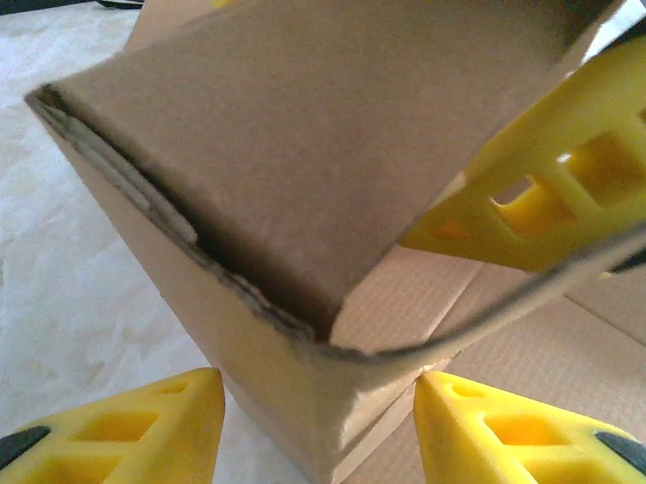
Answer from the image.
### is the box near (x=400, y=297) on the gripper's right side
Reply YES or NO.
YES

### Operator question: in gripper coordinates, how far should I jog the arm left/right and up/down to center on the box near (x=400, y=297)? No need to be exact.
The gripper should go 41 mm to the right and 40 mm down.

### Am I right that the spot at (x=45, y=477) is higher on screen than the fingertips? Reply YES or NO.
NO.

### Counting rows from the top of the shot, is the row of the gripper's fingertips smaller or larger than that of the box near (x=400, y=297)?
The row number is larger for the gripper's fingertips.

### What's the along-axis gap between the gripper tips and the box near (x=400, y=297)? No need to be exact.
Close to 100 mm.

